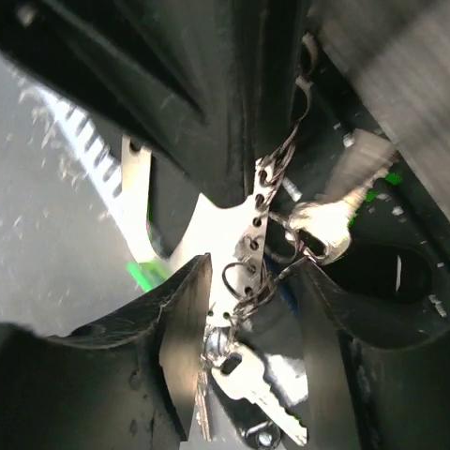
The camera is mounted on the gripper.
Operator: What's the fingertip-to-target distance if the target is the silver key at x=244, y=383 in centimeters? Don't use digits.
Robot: Six centimetres.
